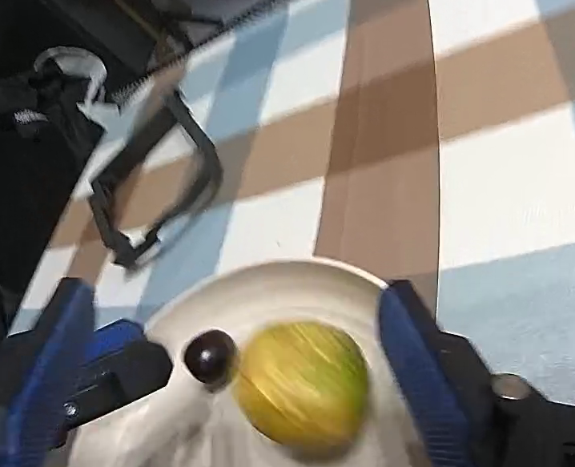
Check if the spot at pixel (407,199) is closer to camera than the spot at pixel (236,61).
yes
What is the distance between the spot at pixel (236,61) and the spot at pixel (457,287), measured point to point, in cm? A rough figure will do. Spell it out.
thirty-one centimetres
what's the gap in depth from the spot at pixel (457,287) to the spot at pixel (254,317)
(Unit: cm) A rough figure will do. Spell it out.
four centimetres
